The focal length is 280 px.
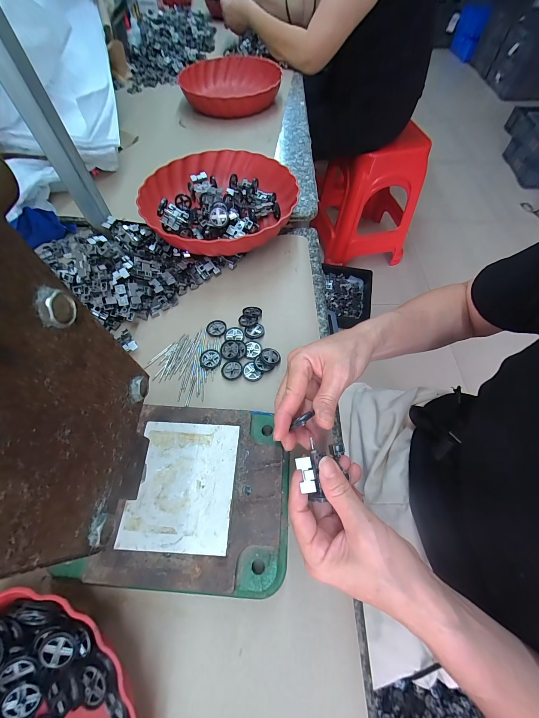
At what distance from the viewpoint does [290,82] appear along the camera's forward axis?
2.307 ft

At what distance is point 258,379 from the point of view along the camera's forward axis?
13.92 inches

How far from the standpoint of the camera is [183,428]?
0.275 metres

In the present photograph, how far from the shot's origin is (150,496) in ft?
0.806

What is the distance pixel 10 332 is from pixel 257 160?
0.541 m

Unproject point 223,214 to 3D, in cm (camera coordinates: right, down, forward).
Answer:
(-6.4, -20.2, 38.6)

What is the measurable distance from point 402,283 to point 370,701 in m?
1.632

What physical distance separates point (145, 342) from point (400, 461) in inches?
15.68

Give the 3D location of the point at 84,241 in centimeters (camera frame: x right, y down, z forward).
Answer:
(-29.5, -18.7, 44.2)

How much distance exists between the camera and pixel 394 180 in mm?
1064

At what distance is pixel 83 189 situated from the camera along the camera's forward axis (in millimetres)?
412

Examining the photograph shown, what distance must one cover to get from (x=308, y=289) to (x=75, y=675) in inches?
18.19

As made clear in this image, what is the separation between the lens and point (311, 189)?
50.6cm

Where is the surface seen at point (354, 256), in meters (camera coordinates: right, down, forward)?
(0.395, -0.478, 1.289)

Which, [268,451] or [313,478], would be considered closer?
[313,478]

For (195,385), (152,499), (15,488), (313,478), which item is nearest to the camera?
(15,488)

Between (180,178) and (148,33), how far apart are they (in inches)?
26.78

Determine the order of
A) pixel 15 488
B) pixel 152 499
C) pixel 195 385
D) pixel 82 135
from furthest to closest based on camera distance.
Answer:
pixel 82 135
pixel 195 385
pixel 152 499
pixel 15 488

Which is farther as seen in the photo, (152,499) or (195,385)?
(195,385)

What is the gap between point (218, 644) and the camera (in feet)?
0.781

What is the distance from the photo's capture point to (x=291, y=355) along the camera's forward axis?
0.265 m

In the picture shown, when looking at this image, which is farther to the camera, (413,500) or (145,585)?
(413,500)

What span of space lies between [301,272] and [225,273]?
0.121 metres
